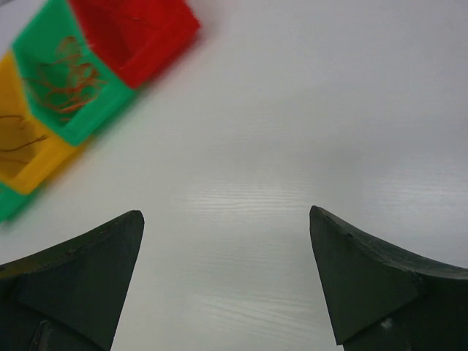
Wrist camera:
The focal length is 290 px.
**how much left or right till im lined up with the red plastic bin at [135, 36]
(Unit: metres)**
Left 0.130 metres

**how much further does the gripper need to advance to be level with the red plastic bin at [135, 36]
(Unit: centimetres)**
32.1 centimetres

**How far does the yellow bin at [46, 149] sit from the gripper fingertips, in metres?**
0.360 metres

